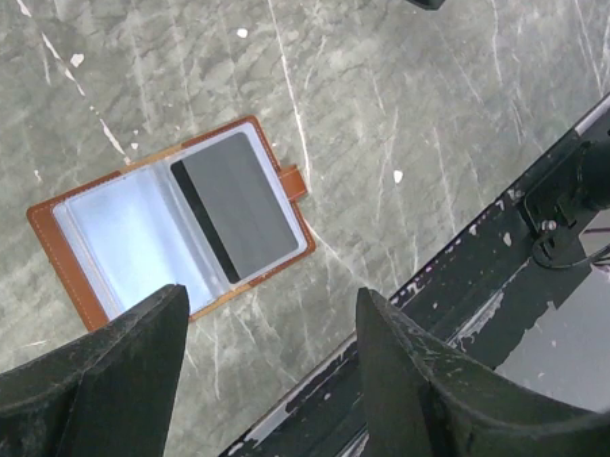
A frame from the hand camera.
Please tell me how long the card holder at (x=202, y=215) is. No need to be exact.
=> 17 centimetres
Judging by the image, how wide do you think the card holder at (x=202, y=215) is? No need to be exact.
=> 10 centimetres
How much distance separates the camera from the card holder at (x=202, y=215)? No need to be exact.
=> 33 centimetres
